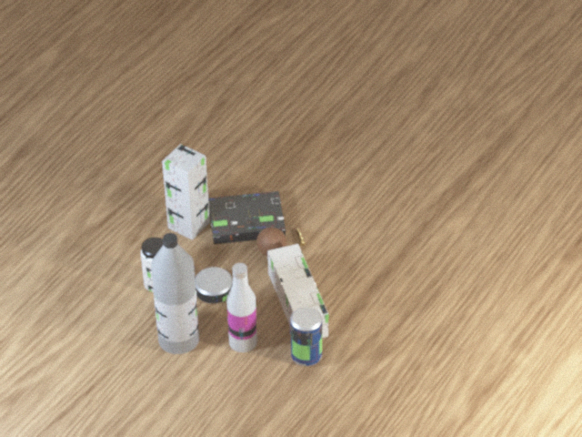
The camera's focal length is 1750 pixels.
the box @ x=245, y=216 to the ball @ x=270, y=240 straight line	0.13 meters.
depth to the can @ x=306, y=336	3.65 meters.
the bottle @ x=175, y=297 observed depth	3.62 meters.
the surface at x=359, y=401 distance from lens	3.65 meters.
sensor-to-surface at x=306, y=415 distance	3.63 meters.
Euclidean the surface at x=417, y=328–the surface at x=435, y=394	0.19 meters.
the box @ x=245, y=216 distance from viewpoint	4.00 meters.
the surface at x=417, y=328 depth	3.80 meters.
